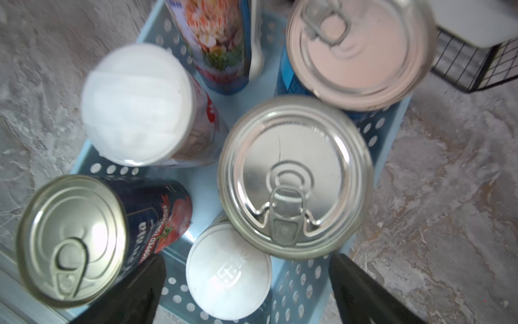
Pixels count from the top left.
left-right and up-down from the gripper axis to the basket at pixel (295,301) - Right 1.5in; down 3.0in
jaw alignment to the white-lidded can at pixel (152,119) - Left 2.2in; up 2.4in
forward distance from the fingertips along the tool axis to the basket at pixel (295,301) - 0.9in
